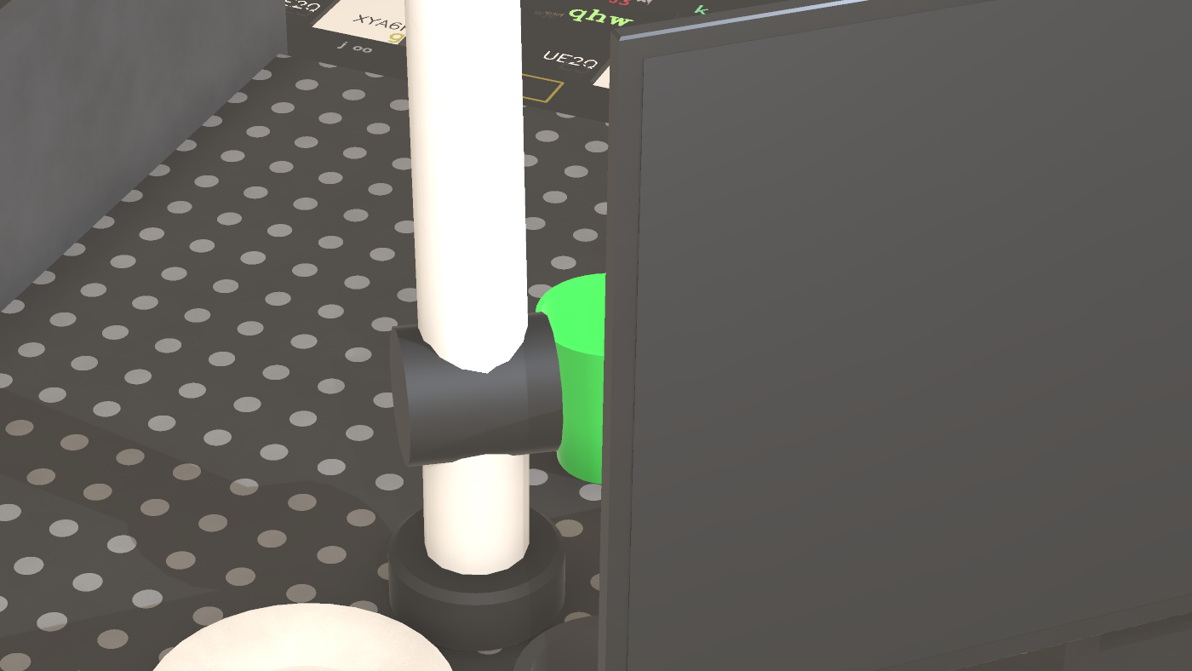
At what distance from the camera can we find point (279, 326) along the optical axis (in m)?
1.604

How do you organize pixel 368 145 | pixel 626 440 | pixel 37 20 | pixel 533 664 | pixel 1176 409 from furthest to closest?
pixel 368 145
pixel 37 20
pixel 533 664
pixel 1176 409
pixel 626 440

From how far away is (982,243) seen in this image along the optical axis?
3.517ft

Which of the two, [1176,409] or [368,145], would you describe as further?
[368,145]

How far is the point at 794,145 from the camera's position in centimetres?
101.6

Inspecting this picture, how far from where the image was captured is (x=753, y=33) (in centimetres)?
98.5

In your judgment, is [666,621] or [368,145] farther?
[368,145]

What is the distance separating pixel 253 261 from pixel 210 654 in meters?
0.367

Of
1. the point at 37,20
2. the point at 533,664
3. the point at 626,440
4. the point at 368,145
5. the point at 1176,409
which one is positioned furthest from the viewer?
the point at 368,145

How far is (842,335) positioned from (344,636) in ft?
1.265

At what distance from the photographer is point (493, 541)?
4.446 feet

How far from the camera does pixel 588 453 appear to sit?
147.3cm

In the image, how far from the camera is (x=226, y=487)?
1.478 metres

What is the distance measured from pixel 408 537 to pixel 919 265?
0.403 metres

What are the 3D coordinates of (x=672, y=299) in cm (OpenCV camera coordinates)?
(2.7, -1.3, 103.3)

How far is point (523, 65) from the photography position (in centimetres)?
371.3

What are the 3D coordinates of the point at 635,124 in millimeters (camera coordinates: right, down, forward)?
(14, -72, 988)

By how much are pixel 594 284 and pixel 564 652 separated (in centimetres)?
24.6

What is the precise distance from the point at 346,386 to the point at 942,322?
1.775ft

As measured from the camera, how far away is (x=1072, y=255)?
1091 millimetres

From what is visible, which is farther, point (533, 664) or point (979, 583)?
point (533, 664)

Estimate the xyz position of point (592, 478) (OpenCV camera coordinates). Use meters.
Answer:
(-0.002, 0.074, 1.484)
